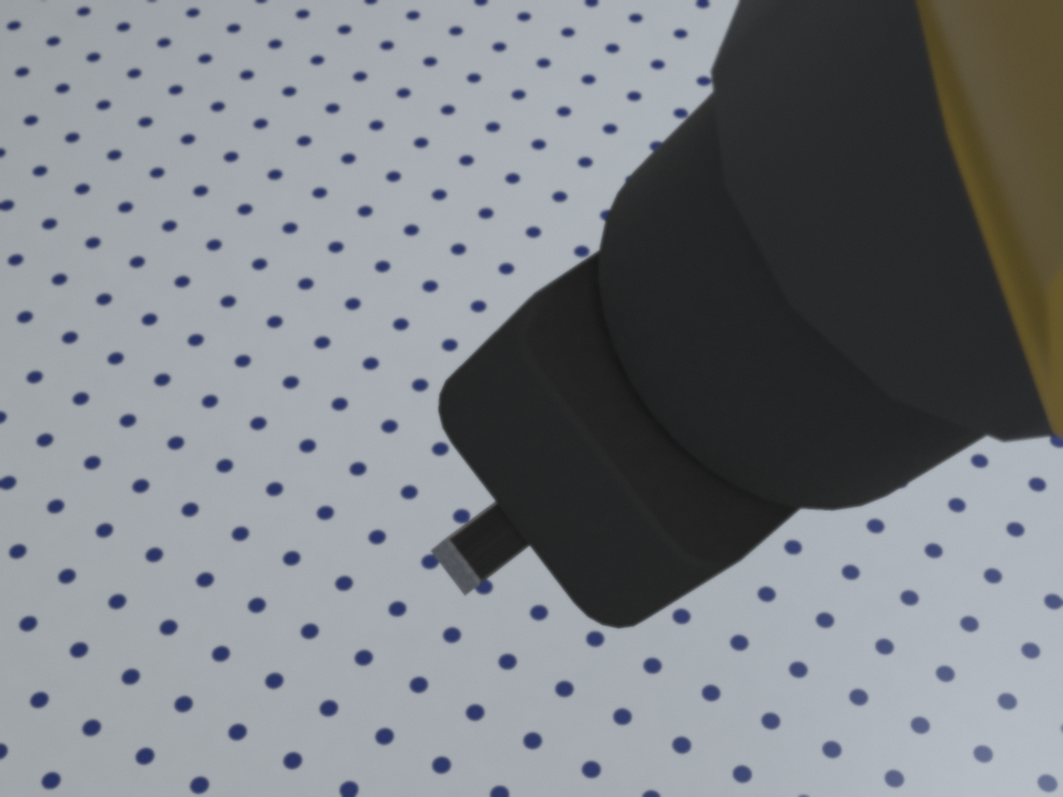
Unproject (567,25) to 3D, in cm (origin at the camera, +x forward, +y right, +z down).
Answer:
(221.7, 4.1, -42.5)

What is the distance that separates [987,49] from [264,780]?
153.6cm

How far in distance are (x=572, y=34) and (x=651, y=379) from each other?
1.975 metres

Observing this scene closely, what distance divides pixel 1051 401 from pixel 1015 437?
6.3 centimetres

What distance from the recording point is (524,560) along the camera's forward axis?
1.780 meters

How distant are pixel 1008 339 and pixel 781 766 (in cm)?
146.6

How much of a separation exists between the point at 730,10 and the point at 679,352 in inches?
79.38

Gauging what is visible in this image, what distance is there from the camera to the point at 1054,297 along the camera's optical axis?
0.171 meters

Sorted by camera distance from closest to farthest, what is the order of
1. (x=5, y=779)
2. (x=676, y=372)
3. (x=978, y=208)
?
(x=978, y=208) < (x=676, y=372) < (x=5, y=779)

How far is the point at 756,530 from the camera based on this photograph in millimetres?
282

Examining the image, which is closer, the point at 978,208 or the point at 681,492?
the point at 978,208

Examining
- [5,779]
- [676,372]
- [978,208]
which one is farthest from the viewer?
[5,779]

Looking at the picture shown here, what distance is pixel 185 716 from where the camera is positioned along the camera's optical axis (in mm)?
1691

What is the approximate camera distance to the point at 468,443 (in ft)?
0.968

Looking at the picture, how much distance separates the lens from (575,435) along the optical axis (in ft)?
0.907

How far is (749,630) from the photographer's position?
1729mm

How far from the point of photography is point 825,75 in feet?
0.738

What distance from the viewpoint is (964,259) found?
0.220 m

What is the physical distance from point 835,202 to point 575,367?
61 mm

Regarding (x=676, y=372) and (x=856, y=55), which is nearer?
(x=856, y=55)

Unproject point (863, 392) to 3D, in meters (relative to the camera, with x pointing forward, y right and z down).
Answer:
(0.253, 0.043, -0.001)

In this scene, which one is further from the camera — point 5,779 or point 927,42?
point 5,779

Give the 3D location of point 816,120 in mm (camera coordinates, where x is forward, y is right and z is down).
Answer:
(227, 33, -32)
